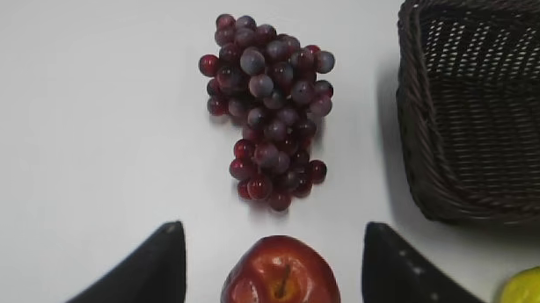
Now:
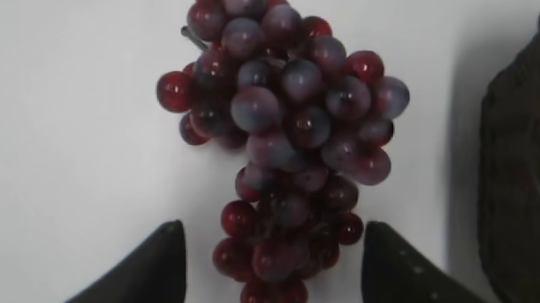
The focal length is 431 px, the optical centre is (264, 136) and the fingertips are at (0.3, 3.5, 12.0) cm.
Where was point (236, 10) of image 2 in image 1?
[240, 26]
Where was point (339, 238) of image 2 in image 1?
[311, 177]
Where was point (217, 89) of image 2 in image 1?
[232, 60]
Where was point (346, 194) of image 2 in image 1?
[308, 126]
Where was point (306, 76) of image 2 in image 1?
[279, 48]
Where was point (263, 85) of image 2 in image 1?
[257, 50]
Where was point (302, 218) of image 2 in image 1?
[283, 137]
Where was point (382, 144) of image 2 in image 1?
[326, 95]
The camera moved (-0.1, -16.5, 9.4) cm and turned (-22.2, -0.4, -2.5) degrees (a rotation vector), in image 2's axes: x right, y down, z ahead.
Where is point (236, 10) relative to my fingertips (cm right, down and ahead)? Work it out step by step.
Same point in image 1: (240, 26)
Lens distortion: small
With the camera's turn undone = (240, 26) rotated by (22.2, 0.4, 2.5) degrees = (248, -184)
Parallax in y = -184 - 10 = -194 px
Pixels from centre = -184 - 136 = -320 px
Depth = (focal length * move down - pixels from centre * move ahead) / parallax = (431 * (-16.5) - (-320) * 9.4) / (-194) = (-7111.5 - (-3008)) / (-194) = -4103.5 / (-194) = 21.2 cm
Right of the camera = (x - centre x) * depth / focal length = (236 - 264) * 21.2 / 431 = -1.4 cm
Down from the camera = (y - centre y) * depth / focal length = (10 - 136) * 21.2 / 431 = -6.2 cm
From the fingertips = (right, down, depth) - fingertips = (-1.4, -6.2, 21.2) - (0.3, 3.5, 12.0) = (-1.7, -9.7, 9.2) cm
Between the fingers? no
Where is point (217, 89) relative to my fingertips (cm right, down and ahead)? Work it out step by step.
Same point in image 1: (232, 60)
Lens distortion: small
With the camera's turn undone = (232, 60) rotated by (22.2, 0.4, 2.5) degrees = (238, -137)
Parallax in y = -137 - 89 = -226 px
Pixels from centre = -137 - 136 = -273 px
Depth = (focal length * move down - pixels from centre * move ahead) / parallax = (431 * (-16.5) - (-273) * 9.4) / (-226) = (-7111.5 - (-2566.2)) / (-226) = -4545.3 / (-226) = 20.1 cm
Right of the camera = (x - centre x) * depth / focal length = (217 - 264) * 20.1 / 431 = -2.2 cm
Down from the camera = (y - centre y) * depth / focal length = (89 - 136) * 20.1 / 431 = -2.2 cm
From the fingertips = (right, down, depth) - fingertips = (-2.2, -2.2, 20.1) - (0.3, 3.5, 12.0) = (-2.5, -5.7, 8.1) cm
Between the fingers? no
